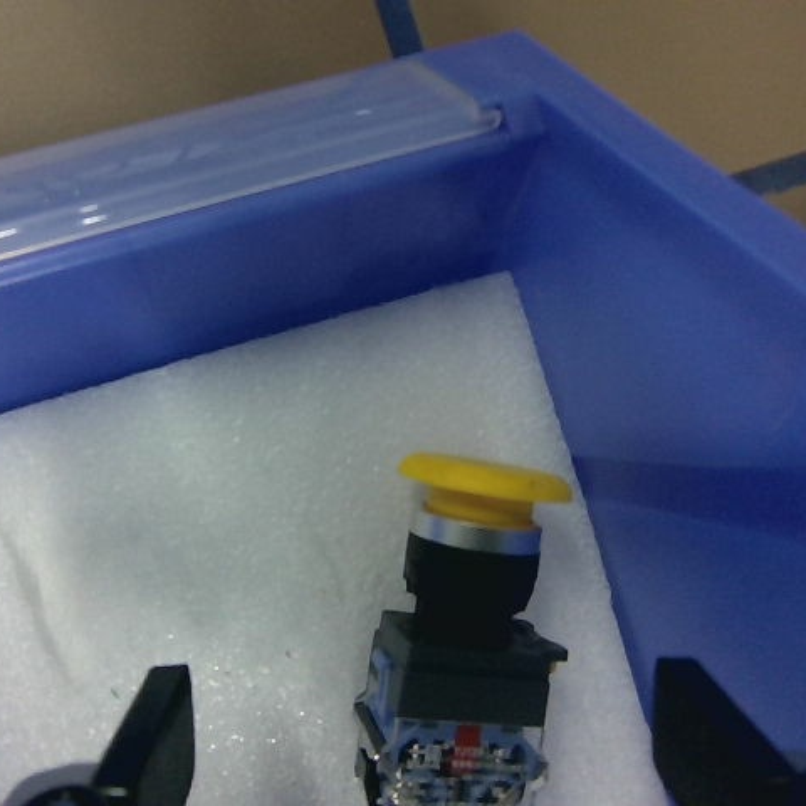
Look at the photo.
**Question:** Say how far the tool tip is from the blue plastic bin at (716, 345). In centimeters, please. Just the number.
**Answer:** 8.8

